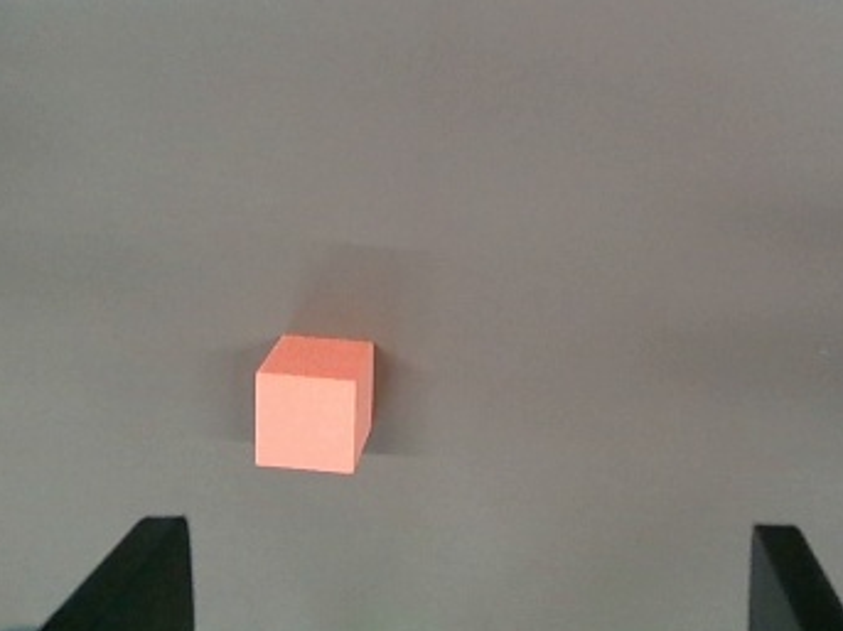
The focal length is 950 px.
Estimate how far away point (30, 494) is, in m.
0.655
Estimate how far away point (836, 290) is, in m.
0.614
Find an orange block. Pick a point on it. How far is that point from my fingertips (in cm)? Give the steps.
Where the fingertips would meet: pixel (479, 541), depth ≈ 16.4 cm
Orange block: pixel (315, 406), depth ≈ 57.3 cm
Ahead = object depth − fingertip depth = 57.3 − 16.4 = 40.9 cm
Right of the fingertips ≈ -12.6 cm
Down from the fingertips ≈ 6.8 cm
Straight-line distance = √(ahead² + right² + down²) = √(40.9² + (-12.6)² + 6.8²) = 43.3 cm
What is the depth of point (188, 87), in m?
0.580
